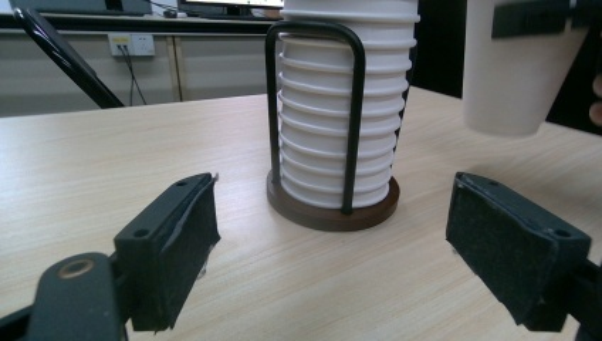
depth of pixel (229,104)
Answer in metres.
0.484
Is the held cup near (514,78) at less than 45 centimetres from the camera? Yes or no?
Yes.
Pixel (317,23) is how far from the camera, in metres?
0.163
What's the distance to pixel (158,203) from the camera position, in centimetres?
7.8
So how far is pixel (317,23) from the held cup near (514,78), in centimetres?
16.3
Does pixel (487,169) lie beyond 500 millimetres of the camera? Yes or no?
No.
